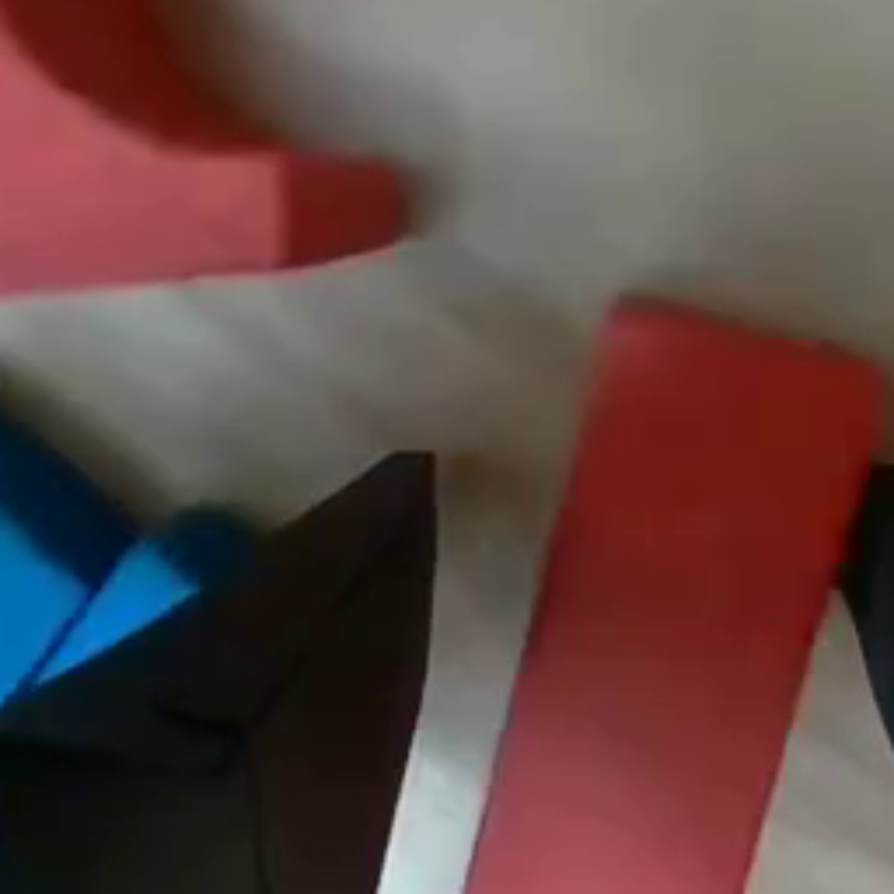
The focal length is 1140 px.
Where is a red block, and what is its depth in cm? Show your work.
Pixel: (731, 434)
Endpoints: (539, 608), (802, 676)
Apparent size = √((802 − 539)² + (676 − 608)²) = 272 px
Actual size ≈ 2.4 cm
Depth = focal length × actual size / apparent size = 1140 × 2.4 / 272 = 10.1 cm
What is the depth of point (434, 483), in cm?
10.5
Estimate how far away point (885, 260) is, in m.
0.10
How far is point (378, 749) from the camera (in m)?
0.08
